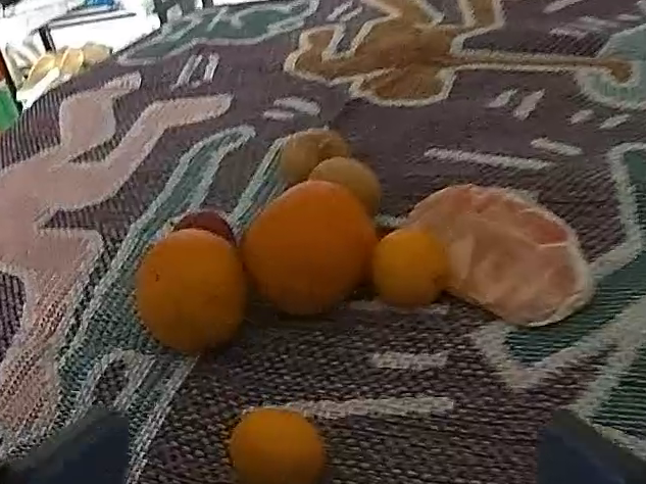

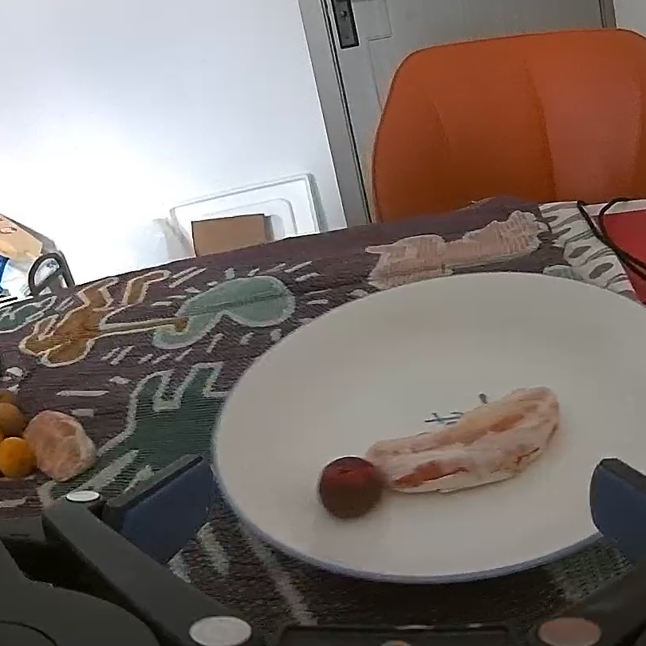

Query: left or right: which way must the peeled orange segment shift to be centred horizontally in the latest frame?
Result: right
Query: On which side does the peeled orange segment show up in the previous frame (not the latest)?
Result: right
